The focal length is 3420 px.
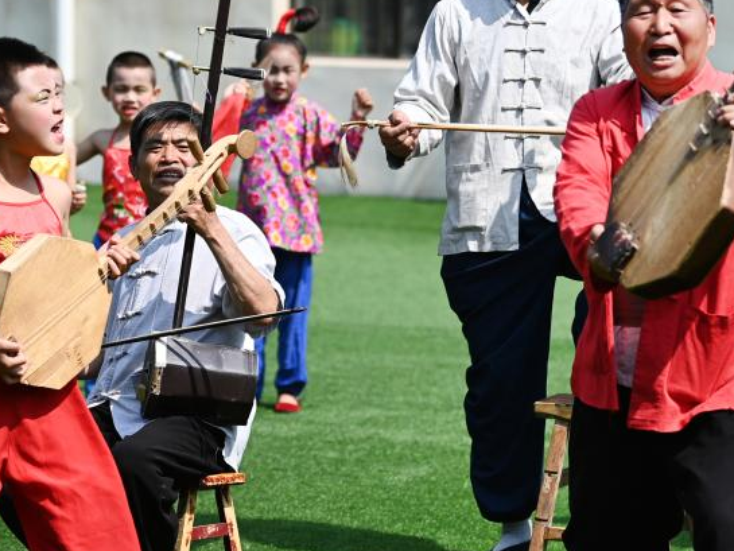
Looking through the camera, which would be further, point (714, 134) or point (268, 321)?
point (268, 321)

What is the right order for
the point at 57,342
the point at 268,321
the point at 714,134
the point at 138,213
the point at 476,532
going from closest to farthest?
the point at 714,134
the point at 57,342
the point at 268,321
the point at 476,532
the point at 138,213

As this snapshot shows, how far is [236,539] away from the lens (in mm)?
9849

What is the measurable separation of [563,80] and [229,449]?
1.67 m

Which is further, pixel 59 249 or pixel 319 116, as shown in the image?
pixel 319 116

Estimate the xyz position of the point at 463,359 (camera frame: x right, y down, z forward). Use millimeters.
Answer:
(506, 436, 17863)

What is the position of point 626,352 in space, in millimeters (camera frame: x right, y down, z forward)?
(570, 168, 7504)

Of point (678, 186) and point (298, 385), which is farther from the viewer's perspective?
point (298, 385)

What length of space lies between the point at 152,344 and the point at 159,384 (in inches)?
8.7

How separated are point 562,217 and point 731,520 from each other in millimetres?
784

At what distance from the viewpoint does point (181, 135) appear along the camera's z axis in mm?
10044

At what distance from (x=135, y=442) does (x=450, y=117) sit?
2.12 metres

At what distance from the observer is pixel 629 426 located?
24.4 feet

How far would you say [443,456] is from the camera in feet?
45.2

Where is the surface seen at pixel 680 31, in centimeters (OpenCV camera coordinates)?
(69, -54, 755)

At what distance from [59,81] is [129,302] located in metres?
1.47

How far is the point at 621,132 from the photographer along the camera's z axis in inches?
305

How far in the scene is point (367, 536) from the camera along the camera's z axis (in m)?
11.5

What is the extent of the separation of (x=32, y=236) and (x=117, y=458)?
1144mm

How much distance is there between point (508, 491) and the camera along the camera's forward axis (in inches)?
421

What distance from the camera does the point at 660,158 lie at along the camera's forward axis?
23.6 ft

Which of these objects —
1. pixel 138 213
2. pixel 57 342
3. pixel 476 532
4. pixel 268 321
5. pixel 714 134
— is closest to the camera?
pixel 714 134

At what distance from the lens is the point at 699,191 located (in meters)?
6.82
